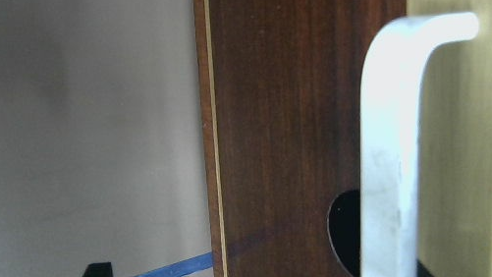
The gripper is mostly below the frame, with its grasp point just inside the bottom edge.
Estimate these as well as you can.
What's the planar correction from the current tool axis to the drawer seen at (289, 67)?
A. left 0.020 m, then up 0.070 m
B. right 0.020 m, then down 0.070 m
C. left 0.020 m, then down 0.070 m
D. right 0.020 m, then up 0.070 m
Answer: D
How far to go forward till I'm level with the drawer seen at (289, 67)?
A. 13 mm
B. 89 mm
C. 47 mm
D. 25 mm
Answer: C
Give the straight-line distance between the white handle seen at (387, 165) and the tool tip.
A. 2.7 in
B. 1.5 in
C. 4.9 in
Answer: A
